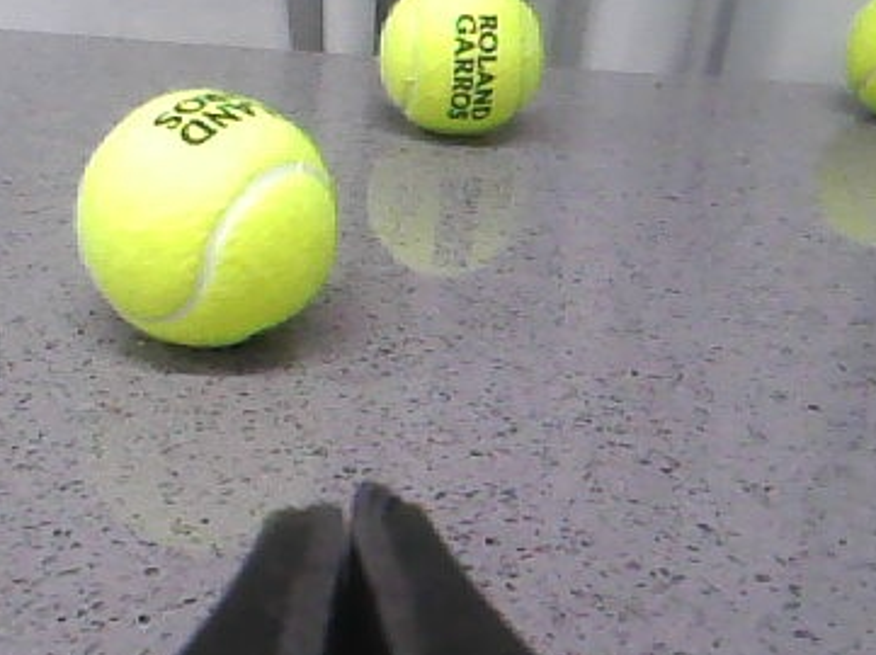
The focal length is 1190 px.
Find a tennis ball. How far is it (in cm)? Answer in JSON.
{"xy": [205, 192], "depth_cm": 28.5}
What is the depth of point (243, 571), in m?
0.105
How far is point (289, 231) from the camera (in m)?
0.297
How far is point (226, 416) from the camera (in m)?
0.293
